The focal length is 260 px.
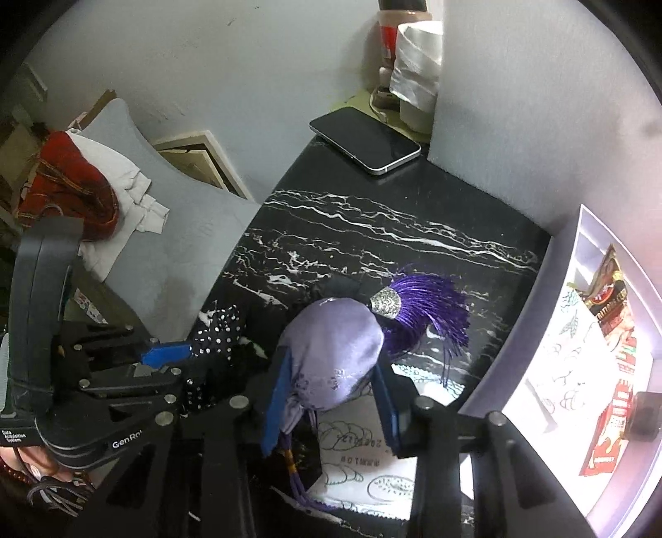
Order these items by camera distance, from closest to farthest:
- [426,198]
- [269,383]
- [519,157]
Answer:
[269,383], [519,157], [426,198]

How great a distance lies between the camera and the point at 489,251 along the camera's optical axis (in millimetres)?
174

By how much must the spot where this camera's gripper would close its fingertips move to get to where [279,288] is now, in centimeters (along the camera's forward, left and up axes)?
(7.1, 4.2, 3.0)

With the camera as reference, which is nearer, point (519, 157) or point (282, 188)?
point (519, 157)

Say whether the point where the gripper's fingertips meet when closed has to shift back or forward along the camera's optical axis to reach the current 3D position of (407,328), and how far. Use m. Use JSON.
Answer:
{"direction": "forward", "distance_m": 0.033}

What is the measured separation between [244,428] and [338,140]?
0.848ft

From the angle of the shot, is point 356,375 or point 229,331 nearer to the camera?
point 356,375

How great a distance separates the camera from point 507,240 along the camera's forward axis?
0.565ft

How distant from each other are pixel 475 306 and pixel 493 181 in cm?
10.5

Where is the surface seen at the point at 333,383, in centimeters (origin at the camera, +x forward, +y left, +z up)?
(10.1, -0.1, -4.3)

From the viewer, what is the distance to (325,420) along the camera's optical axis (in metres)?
0.126

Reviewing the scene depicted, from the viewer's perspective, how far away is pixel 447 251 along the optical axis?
7.16 inches

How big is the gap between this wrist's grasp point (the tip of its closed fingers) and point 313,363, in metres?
0.026

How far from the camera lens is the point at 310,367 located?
0.341 feet

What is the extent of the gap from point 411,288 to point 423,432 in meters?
0.121

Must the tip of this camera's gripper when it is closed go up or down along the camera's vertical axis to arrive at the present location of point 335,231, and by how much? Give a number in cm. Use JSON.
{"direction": "up", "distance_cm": 7.7}

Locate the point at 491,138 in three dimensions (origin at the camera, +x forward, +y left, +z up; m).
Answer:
(0.136, -0.117, 0.104)

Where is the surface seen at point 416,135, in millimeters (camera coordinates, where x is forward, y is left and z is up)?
(226, -91, 153)

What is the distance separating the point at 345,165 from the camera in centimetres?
22.9

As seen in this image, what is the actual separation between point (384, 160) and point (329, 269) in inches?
4.63

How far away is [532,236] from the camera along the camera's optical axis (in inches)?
6.55

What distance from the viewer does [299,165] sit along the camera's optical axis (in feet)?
0.774

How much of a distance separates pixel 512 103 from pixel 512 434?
18.2 cm

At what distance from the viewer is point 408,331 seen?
0.533 feet

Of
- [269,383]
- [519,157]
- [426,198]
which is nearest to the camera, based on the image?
[269,383]

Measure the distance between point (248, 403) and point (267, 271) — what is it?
14.6cm

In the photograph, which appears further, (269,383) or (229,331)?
(229,331)
